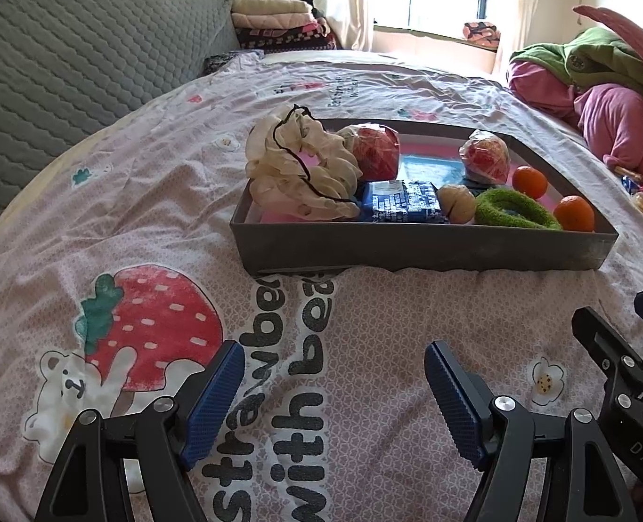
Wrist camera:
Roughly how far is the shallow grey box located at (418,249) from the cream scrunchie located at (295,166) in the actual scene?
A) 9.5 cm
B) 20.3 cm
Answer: A
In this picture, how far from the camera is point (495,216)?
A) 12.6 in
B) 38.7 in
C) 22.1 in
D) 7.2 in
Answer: D
